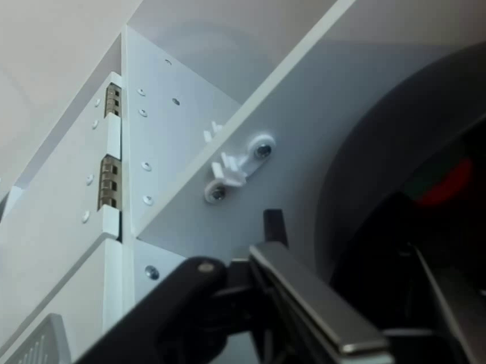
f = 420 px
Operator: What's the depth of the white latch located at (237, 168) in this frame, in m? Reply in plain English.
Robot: It's 0.184 meters away.
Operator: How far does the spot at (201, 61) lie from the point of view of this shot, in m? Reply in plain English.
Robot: About 0.460 meters.
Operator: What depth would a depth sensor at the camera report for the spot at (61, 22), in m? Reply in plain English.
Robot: The spot at (61, 22) sits about 0.473 meters away.
